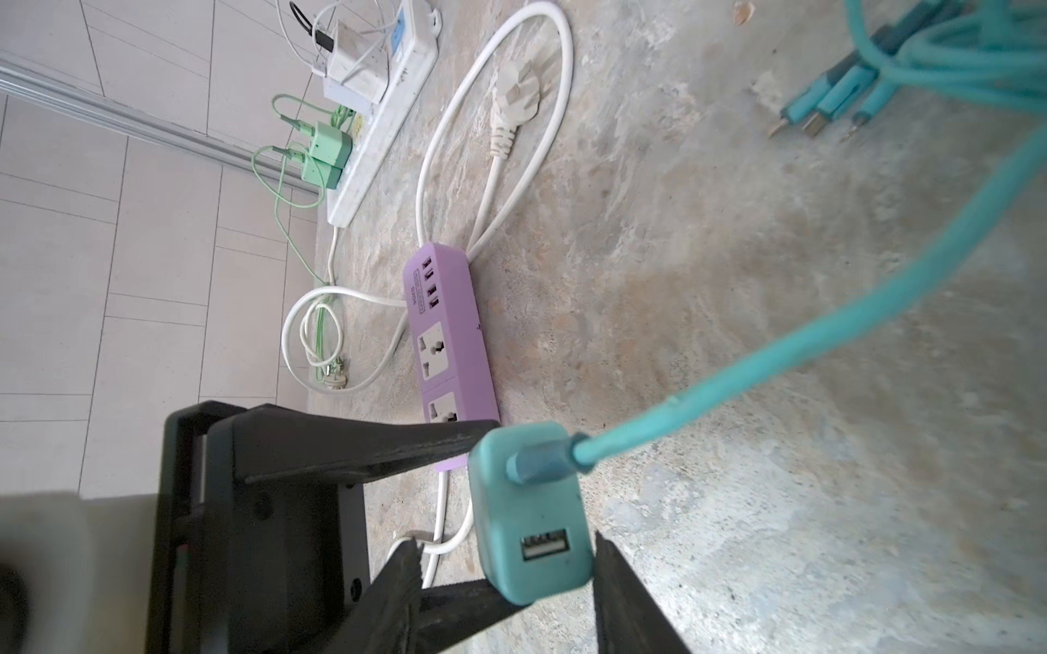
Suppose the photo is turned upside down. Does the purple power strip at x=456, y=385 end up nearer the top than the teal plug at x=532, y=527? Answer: No.
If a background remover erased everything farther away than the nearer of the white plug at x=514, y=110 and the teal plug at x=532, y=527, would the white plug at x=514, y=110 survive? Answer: No.
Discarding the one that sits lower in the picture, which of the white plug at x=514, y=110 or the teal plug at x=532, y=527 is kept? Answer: The white plug.
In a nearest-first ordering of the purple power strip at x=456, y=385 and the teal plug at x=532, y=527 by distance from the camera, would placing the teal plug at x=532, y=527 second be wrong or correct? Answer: Wrong.
